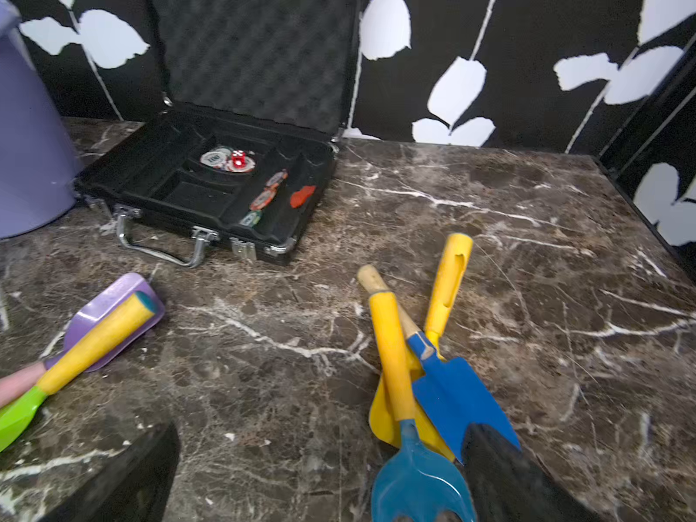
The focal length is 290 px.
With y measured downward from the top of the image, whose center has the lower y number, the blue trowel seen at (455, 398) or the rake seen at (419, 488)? The blue trowel.
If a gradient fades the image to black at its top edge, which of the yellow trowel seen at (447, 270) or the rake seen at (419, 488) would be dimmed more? The yellow trowel.
